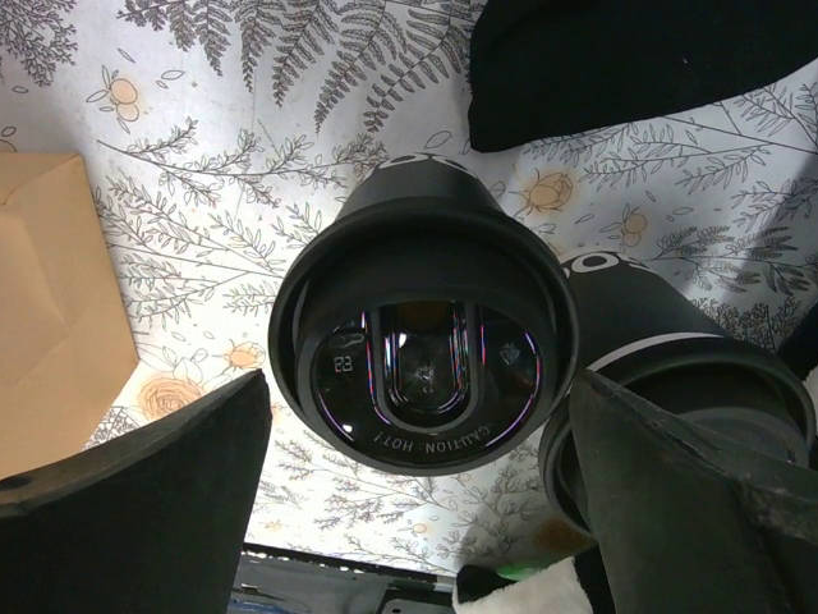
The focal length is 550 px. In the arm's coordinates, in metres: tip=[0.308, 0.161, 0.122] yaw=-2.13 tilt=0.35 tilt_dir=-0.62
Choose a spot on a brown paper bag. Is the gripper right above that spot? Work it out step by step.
Brown paper bag: at (8, 358)
Going straight down, the gripper lands at: (418, 376)
Error right in the picture ≈ -0.141 m
Error up in the picture ≈ -0.016 m (measured parallel to the ground, though from here the point appears above the landing spot)
Picture right, in the arm's axes = (cos(yaw), sin(yaw)) = (cos(-2.13), sin(-2.13)) = (-0.531, -0.848)
Picture up, in the arm's axes = (-sin(yaw), cos(yaw)) = (0.848, -0.531)
Move = error right × picture right + error up × picture up = -0.141 × (-0.531, -0.848) + (-0.016) × (0.848, -0.531) = (0.061, 0.128) m
Target = tip + move = (0.308, 0.161) + (0.061, 0.128) = (0.369, 0.289) m
Length of the move = √(0.061² + 0.128²) = 0.142 m
Lined up (within 0.02 m)? 0.142 ≥ 0.02, so no
